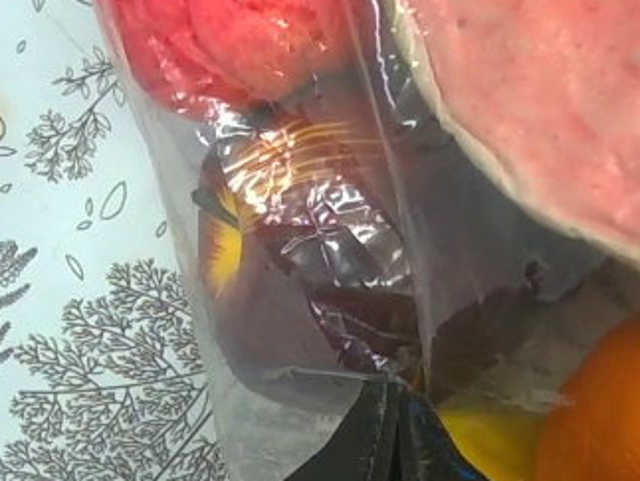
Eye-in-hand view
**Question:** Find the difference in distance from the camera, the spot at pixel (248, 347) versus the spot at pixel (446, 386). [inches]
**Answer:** The gap is 0.8 in.

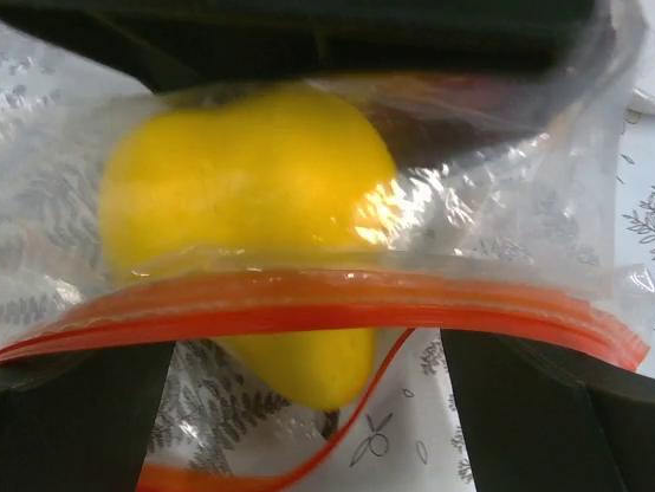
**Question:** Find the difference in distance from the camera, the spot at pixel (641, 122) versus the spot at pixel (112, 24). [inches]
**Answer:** The gap is 4.5 in.

